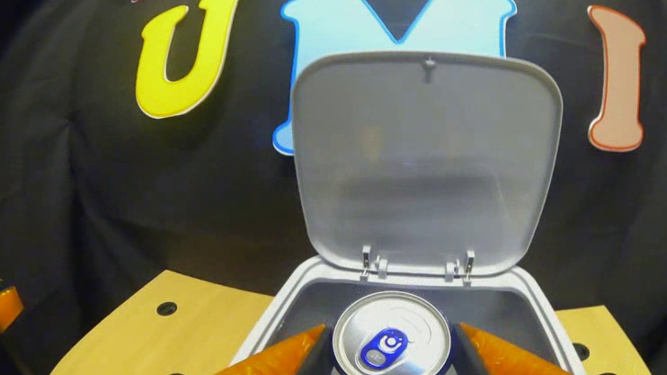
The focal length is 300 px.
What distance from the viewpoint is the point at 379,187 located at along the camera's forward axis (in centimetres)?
20.7

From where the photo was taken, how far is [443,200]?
19.6 cm

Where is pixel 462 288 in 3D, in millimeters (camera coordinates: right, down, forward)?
(102, 93, 203)

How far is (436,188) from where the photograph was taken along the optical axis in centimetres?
19.4

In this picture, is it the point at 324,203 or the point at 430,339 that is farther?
the point at 324,203

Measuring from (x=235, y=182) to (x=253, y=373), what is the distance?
424 mm

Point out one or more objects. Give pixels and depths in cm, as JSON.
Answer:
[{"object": "raised lid", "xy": [428, 157], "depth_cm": 18.8}, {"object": "pop can", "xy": [392, 339], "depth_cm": 12.2}, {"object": "garbage bin", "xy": [262, 327], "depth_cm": 16.3}]

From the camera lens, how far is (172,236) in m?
0.592

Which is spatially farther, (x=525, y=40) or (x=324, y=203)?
(x=525, y=40)

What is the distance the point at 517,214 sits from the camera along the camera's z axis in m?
0.181

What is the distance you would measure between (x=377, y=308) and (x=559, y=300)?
53.0 cm

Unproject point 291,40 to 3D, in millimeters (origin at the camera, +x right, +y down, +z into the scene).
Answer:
(-75, -253, 383)

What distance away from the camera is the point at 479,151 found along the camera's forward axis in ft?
0.573

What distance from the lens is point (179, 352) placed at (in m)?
0.389

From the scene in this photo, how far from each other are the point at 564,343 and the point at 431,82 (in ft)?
0.682

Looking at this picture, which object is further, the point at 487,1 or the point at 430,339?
the point at 487,1

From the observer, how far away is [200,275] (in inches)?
24.26

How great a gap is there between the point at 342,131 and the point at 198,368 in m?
0.483
